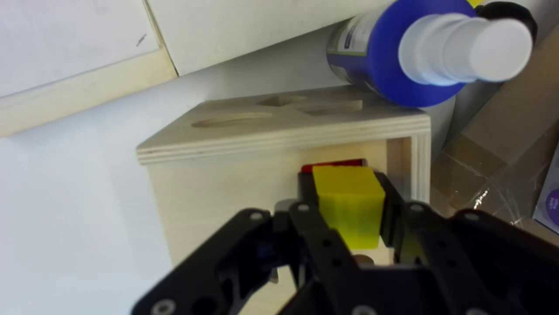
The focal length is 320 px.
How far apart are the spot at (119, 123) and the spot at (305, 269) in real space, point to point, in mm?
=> 251
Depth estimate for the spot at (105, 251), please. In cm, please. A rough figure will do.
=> 33
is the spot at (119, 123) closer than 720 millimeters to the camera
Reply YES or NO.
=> YES
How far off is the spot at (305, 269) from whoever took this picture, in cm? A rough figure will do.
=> 10
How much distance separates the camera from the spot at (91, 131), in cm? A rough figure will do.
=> 29
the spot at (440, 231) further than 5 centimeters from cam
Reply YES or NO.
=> YES
